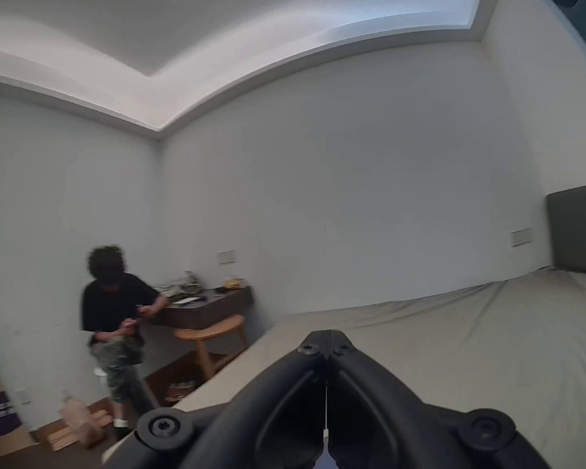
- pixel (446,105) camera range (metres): 1.2
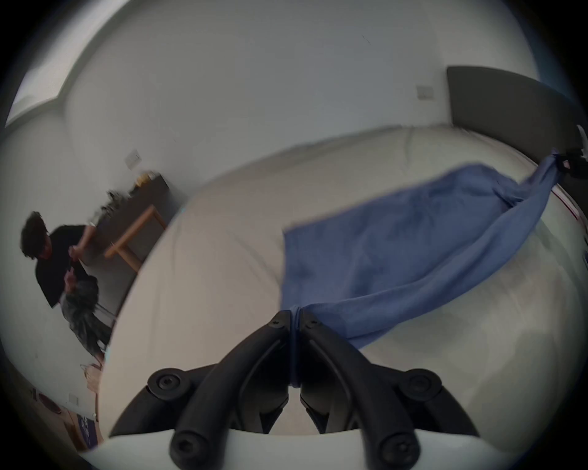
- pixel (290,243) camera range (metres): 0.4
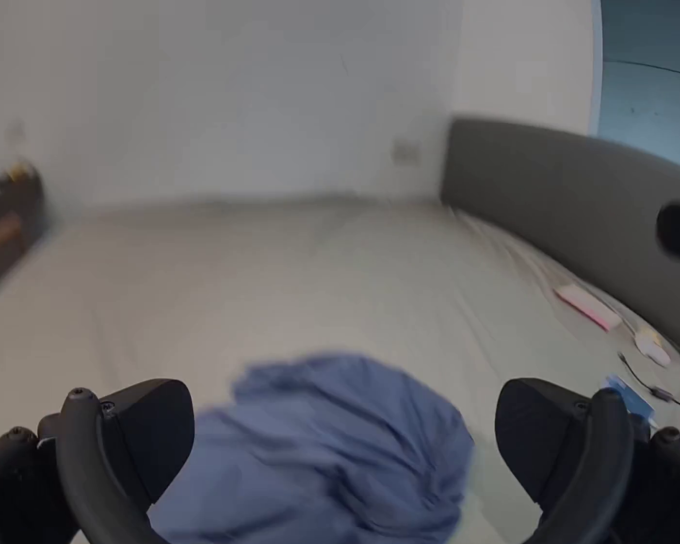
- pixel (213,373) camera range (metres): 0.4
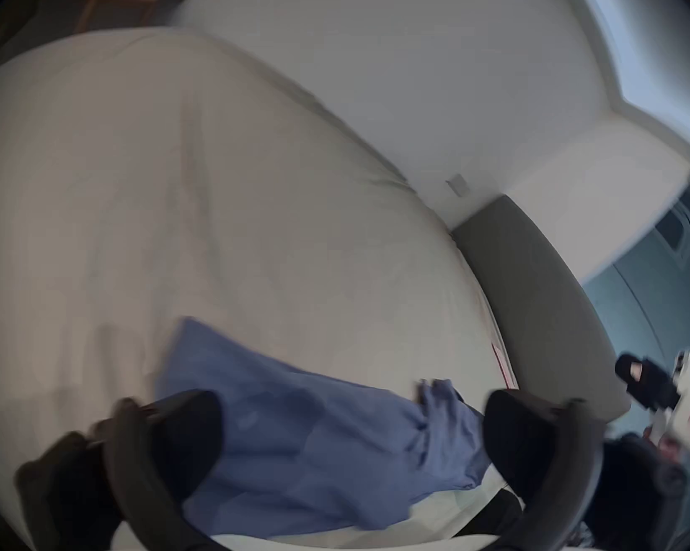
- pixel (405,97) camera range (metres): 1.0
